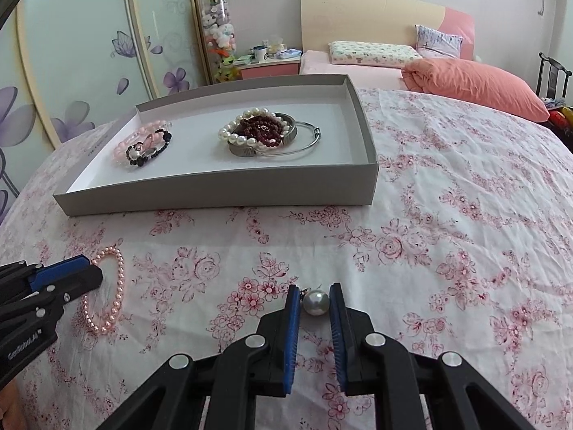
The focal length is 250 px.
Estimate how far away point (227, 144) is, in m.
0.229
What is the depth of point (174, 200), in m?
0.164
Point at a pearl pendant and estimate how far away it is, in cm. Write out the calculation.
Position in the image: (315, 302)
Opposite edges: (315, 289), (315, 316)
Size in pixels = 316 − 289 = 27 px
Physical size ≈ 1.3 cm
Distance = focal length × physical size ÷ size in pixels = 250 × 1.3 ÷ 27 = 12.0 cm
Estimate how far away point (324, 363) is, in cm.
10.6
